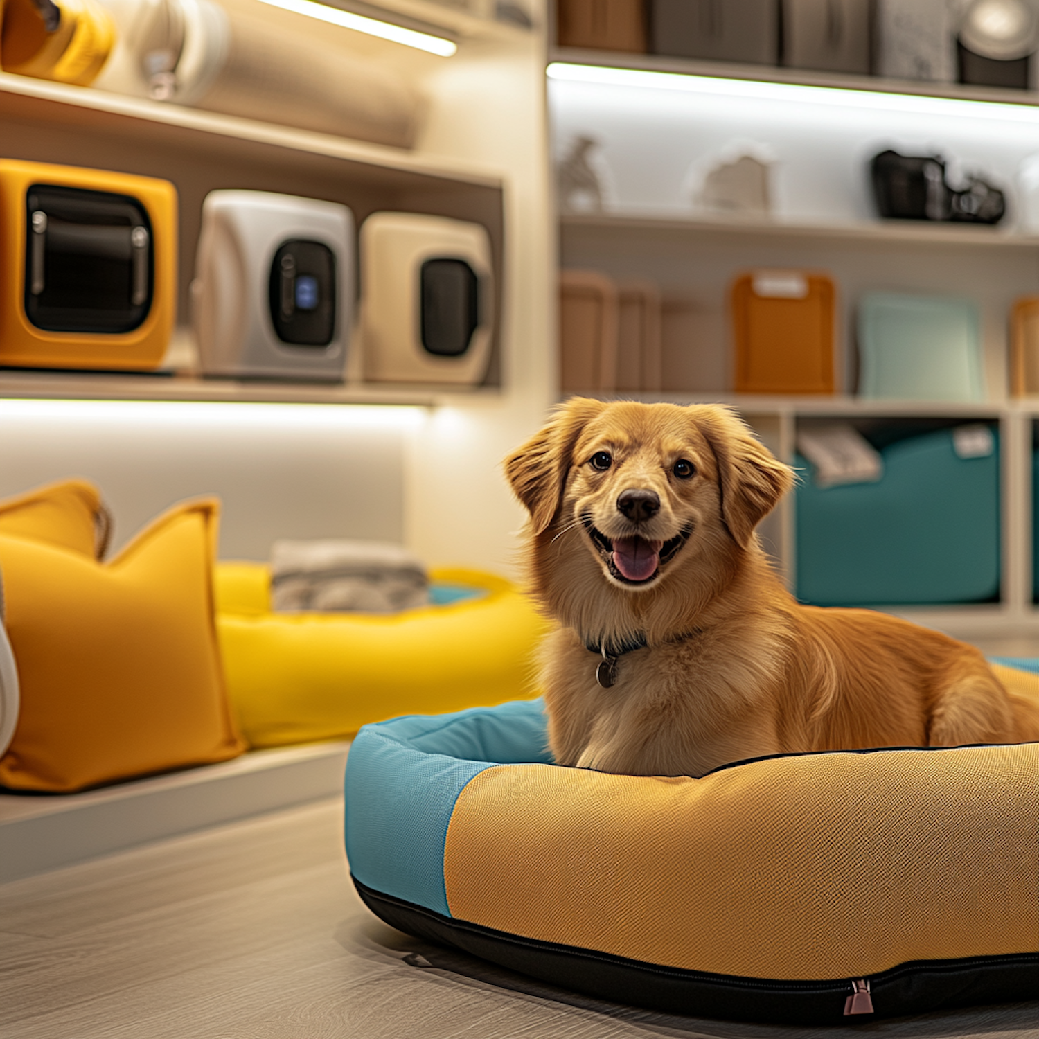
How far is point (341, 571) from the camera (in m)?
3.145
